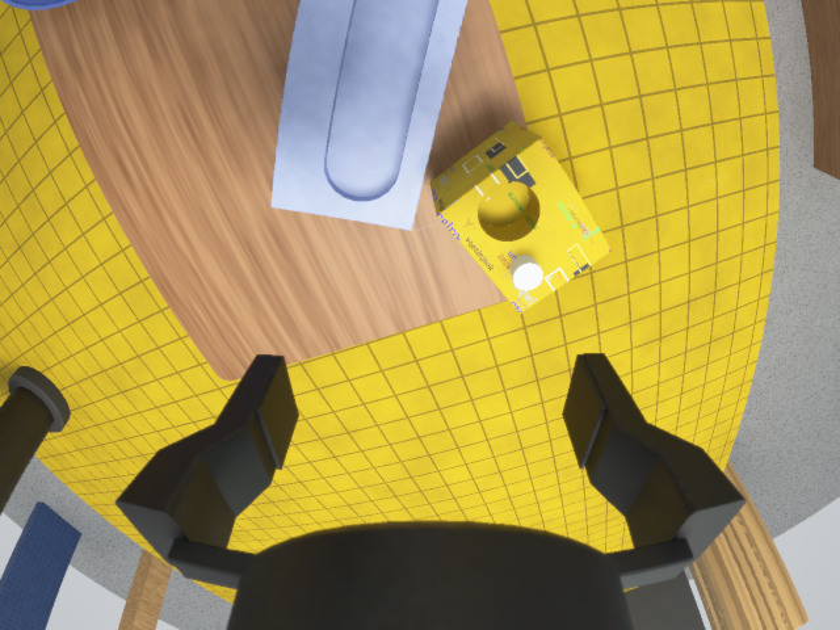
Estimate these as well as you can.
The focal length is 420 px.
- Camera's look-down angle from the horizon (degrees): 57
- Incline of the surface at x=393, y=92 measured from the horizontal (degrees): 0
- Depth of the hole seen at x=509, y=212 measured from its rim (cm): 2.2
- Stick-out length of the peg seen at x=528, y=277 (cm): 1.0
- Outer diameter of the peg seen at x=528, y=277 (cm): 1.6
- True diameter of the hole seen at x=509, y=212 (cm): 3.2
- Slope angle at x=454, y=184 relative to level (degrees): 90
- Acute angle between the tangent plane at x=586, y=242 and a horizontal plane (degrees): 0
